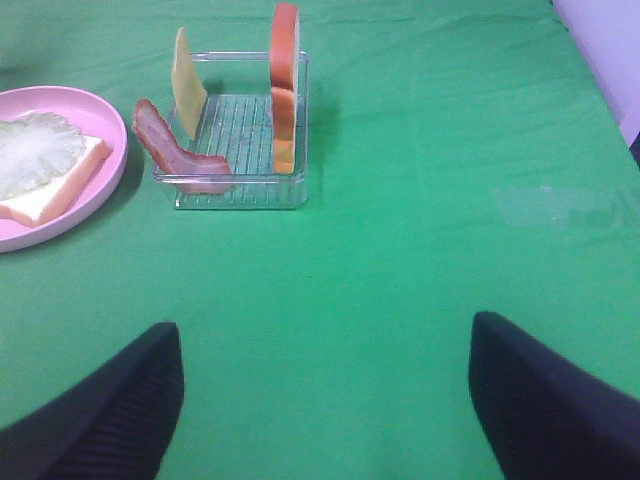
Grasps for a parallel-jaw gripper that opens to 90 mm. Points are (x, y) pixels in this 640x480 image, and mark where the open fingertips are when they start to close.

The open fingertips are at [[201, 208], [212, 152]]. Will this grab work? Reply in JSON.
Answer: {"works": true}

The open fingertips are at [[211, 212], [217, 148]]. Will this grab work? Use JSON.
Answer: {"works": true}

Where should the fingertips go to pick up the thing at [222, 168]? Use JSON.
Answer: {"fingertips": [[199, 208], [213, 151]]}

